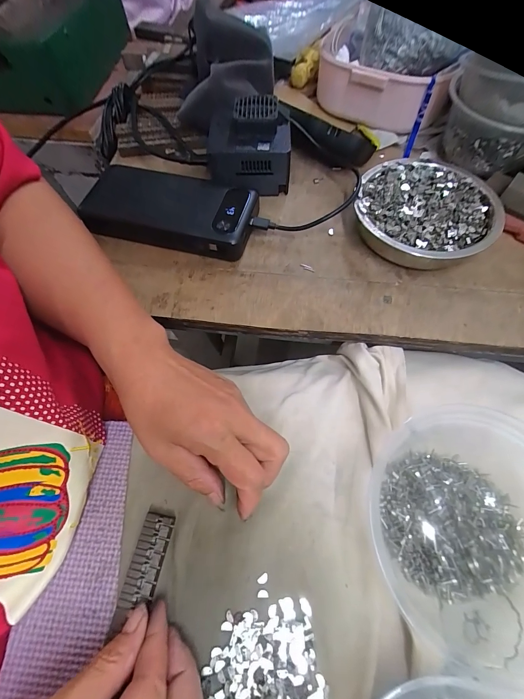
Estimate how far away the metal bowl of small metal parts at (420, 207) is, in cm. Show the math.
Edge pixels: (355, 214), (505, 214)
Actual size ~ 13.4 cm
Size in the image = 505 - 355 = 150 px
Focal length ~ 310 px
Depth = focal length * actual size / size in the image = 310 * 13.4 / 150 = 27.7 cm
